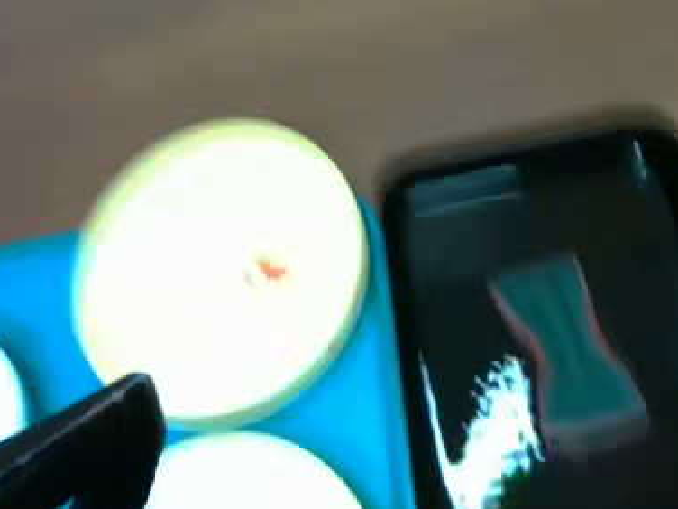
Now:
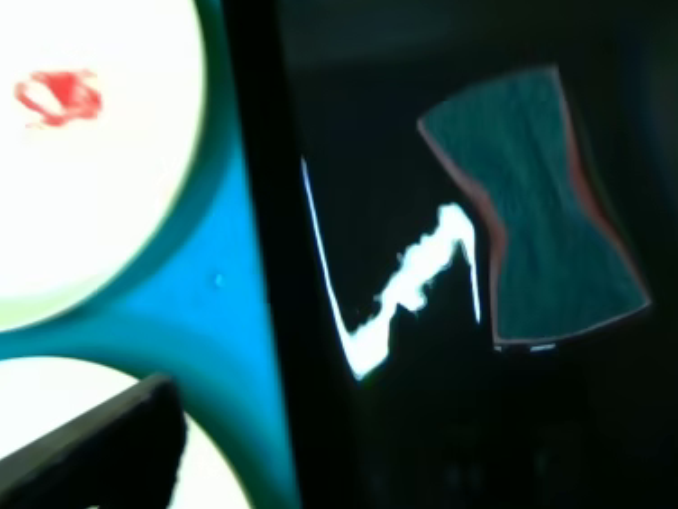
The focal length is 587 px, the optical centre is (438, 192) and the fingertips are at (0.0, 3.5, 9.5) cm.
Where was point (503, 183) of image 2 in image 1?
[546, 327]
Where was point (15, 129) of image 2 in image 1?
[233, 285]
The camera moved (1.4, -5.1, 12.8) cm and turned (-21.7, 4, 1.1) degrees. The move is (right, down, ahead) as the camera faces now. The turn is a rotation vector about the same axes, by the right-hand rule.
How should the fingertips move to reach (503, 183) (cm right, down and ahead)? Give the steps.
In image 1: (546, 327)
Lens distortion: small
Corrected for the turn = (546, 327) rotated by (21.7, -4, -1.1) degrees = (503, 100)
Shift in y = 100 - 183 = -83 px
Pixels from centre = 100 - 192 = -92 px
Depth = (focal length × move down - pixels from centre × move ahead) / shift = (587 × (-5.1) - (-92) × 12.8) / (-83) = (-2993.7 - (-1177.6)) / (-83) = -1816.1 / (-83) = 21.9 cm
Right of the camera = (x - centre x) × depth / focal length = (503 - 438) × 21.9 / 587 = 2.4 cm
Down from the camera = (y - centre y) × depth / focal length = (183 - 192) × 21.9 / 587 = -0.3 cm
Offset = (right, down, depth) - fingertips = (2.4, -0.3, 21.9) - (0.0, 3.5, 9.5) = (2.4, -3.8, 12.4) cm
If I closed now, would that point be between the fingertips? no
